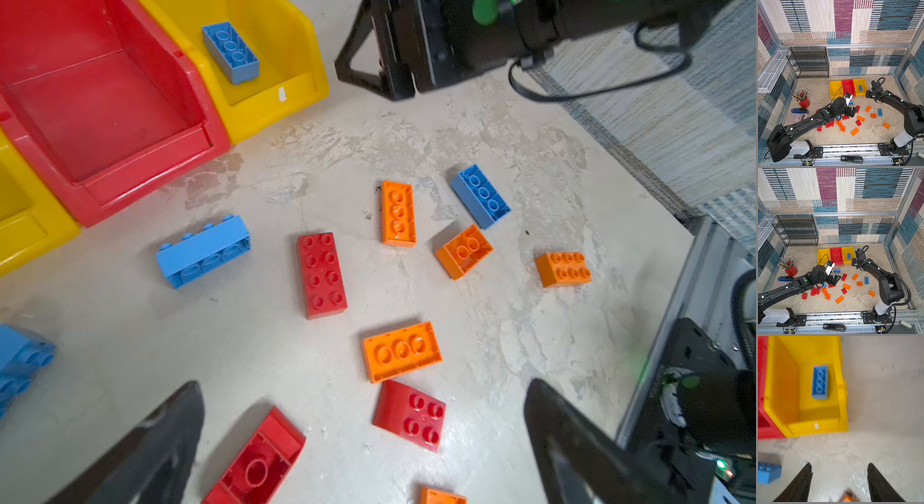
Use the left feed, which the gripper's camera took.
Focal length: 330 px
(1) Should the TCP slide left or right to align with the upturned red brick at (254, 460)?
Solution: left
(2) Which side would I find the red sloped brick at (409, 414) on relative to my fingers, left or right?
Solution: right
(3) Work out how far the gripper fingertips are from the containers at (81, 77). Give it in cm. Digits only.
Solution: 37.0
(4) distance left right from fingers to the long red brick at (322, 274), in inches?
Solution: 1.4 to the left
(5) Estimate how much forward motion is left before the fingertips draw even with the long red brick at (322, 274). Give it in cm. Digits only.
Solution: 15.6
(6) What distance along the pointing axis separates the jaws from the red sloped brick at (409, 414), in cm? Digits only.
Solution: 8.9
